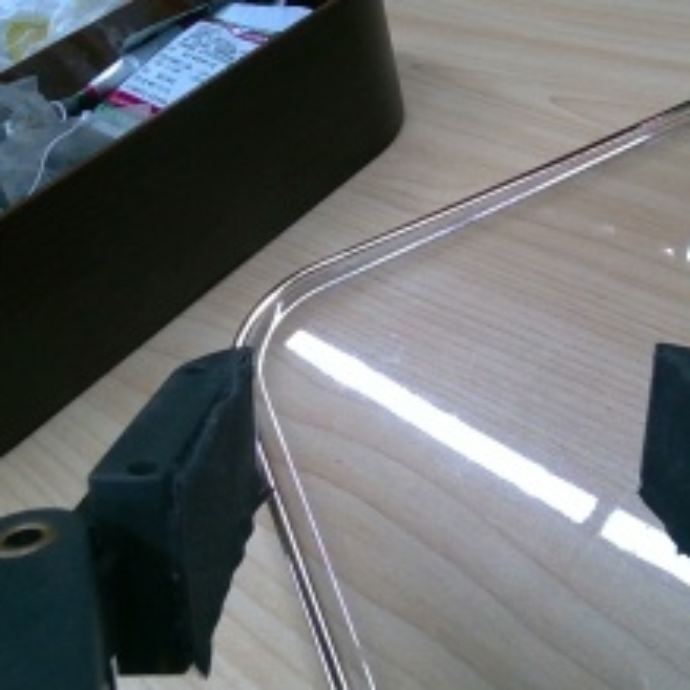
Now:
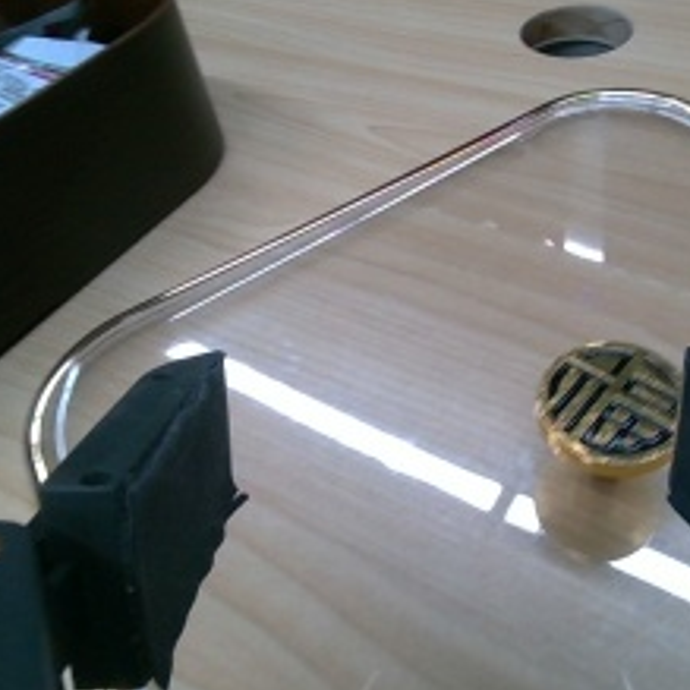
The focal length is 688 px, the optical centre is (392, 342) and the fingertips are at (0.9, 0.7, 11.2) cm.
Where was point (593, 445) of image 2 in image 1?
out of view
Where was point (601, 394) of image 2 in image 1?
out of view
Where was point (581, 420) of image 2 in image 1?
out of view
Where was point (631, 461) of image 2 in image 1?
out of view
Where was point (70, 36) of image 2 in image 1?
[272, 3]
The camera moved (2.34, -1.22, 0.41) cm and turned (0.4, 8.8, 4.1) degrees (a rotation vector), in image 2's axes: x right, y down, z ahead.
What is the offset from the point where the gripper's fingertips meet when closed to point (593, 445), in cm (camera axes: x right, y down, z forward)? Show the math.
Match in image 1: out of view, so can't triangulate
Estimated depth ≈ 14.3 cm
Right of the camera = (x − centre x) × depth / focal length = (593 − 392) × 14.3 / 688 = 4.2 cm
Down from the camera = (y − centre y) × depth / focal length = (445 − 342) × 14.3 / 688 = 2.1 cm
From the fingertips = (right, down, depth) − fingertips = (4.2, 2.1, 14.3) − (0.9, 0.7, 11.2) = (3.3, 1.4, 3.1) cm
Would closing now pinch that exact spot? no
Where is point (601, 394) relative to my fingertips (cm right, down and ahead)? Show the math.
Match in image 1: out of view, so can't triangulate
Estimated depth ≈ 15.0 cm
Right of the camera = (x − centre x) × depth / focal length = (601 − 392) × 15.0 / 688 = 4.6 cm
Down from the camera = (y − centre y) × depth / focal length = (394 − 342) × 15.0 / 688 = 1.1 cm
From the fingertips = (right, down, depth) − fingertips = (4.6, 1.1, 15.0) − (0.9, 0.7, 11.2) = (3.7, 0.4, 3.8) cm
Would closing now pinch that exact spot? no
